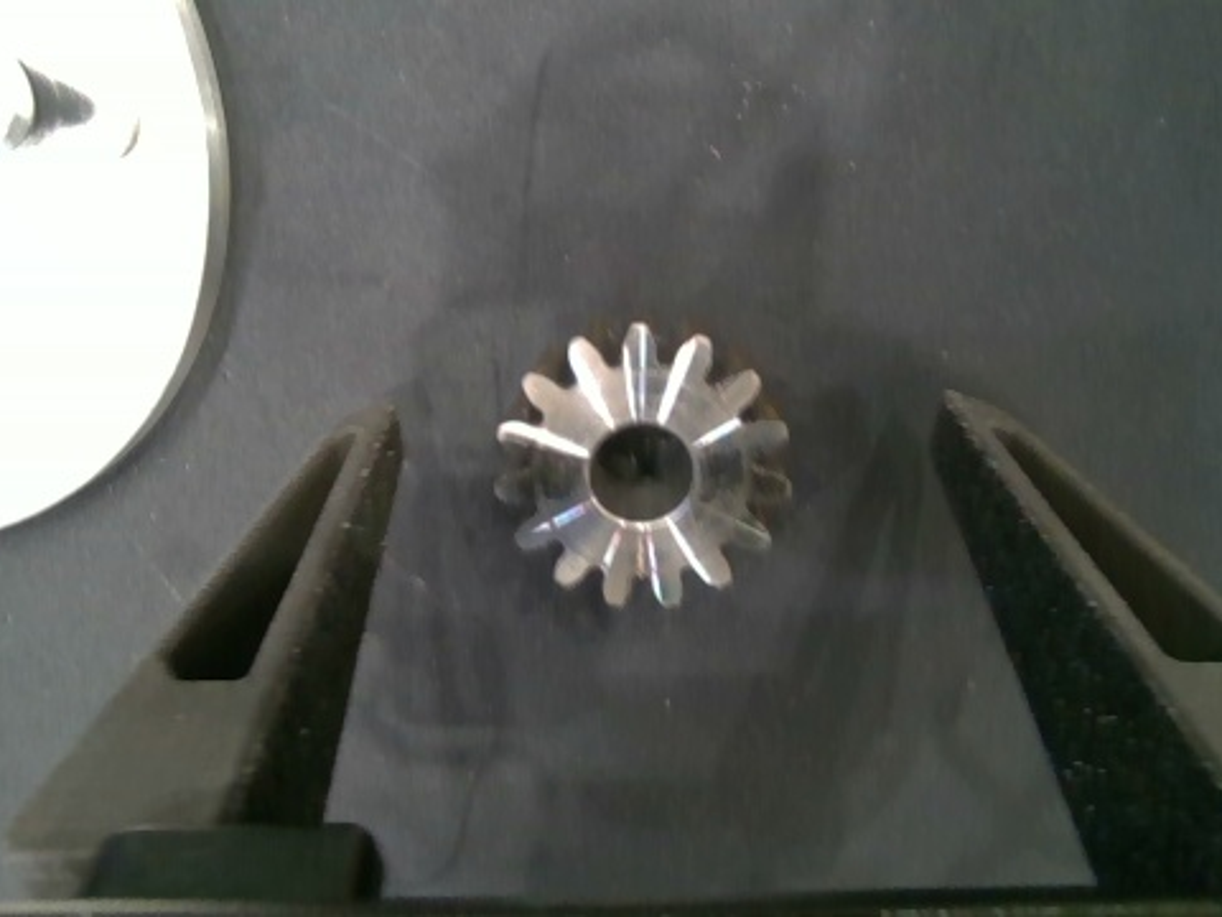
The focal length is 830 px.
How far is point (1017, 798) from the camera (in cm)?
16.3
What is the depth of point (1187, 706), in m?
0.071
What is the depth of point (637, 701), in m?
0.160
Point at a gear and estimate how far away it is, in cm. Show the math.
Position in the image: (647, 480)
Endpoints: (642, 324), (642, 576)
Apparent span = 576 − 324 = 252 px
Real span ≈ 3.5 cm
Distance from the camera = focal length × real span ÷ apparent span = 830 × 3.5 ÷ 252 = 11.5 cm
